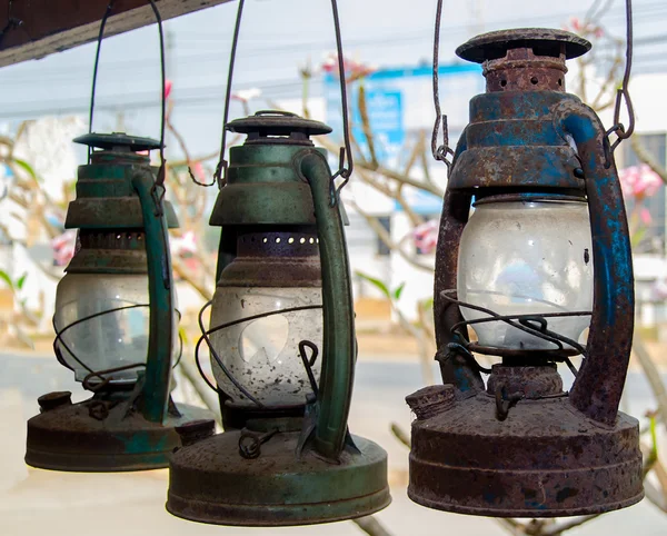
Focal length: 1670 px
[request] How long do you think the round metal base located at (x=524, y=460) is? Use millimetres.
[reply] I make the round metal base located at (x=524, y=460) about 116 mm.
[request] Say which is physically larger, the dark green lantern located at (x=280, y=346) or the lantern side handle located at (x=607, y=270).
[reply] In real life, the dark green lantern.
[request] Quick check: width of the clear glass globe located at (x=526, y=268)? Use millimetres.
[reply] 71 mm
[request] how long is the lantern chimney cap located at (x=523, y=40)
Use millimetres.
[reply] It's about 70 mm long.
